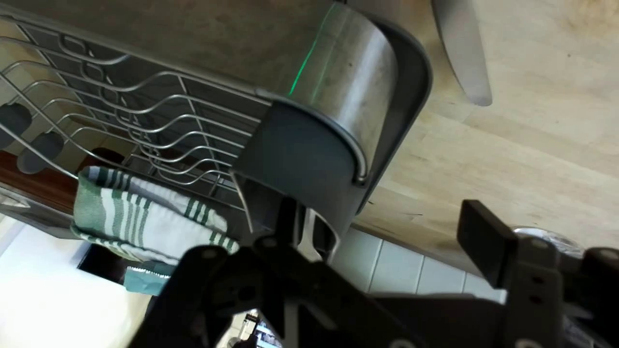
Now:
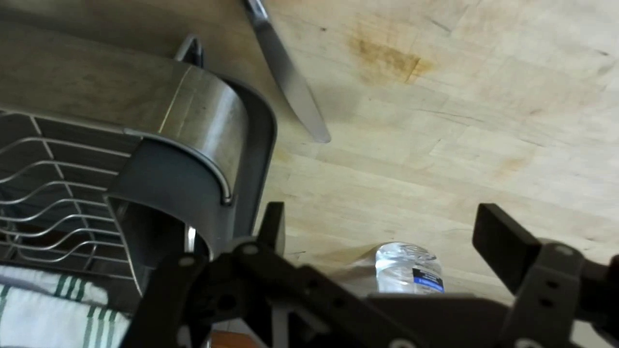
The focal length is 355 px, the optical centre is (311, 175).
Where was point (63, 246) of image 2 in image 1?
[194, 171]
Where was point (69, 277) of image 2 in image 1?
[197, 202]
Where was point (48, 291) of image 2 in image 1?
[179, 210]
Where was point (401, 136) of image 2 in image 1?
[600, 109]
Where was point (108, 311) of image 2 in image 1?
[226, 239]
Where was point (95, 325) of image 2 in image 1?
hidden
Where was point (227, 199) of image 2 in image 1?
[361, 178]
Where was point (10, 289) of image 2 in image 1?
[151, 203]
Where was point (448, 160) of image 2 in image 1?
out of view
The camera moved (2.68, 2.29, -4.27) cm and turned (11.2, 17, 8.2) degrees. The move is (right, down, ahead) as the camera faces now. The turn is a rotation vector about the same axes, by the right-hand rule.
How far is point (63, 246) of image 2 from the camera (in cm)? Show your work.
Match in image 1: (194, 171)
Lens distortion: small
Corrected for the turn = (194, 171) rotated by (-11.2, -17, -8.2) degrees = (62, 275)
Parallax in y = 275 - 246 = 29 px
Pixels from centre = 275 - 175 = 100 px
Depth = (focal length * move down - pixels from centre * move ahead) / parallax = (355 * 2.29 - 100 * (-4.27)) / 29 = (812.95 - (-427)) / 29 = 1239.95 / 29 = 42.8 cm
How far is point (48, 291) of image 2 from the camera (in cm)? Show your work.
Match in image 1: (179, 210)
Lens distortion: small
Corrected for the turn = (179, 210) rotated by (-11.2, -17, -8.2) degrees = (43, 328)
Parallax in y = 328 - 291 = 37 px
Pixels from centre = 328 - 175 = 153 px
Depth = (focal length * move down - pixels from centre * move ahead) / parallax = (355 * 2.29 - 153 * (-4.27)) / 37 = (812.95 - (-653.31)) / 37 = 1466.26 / 37 = 39.6 cm
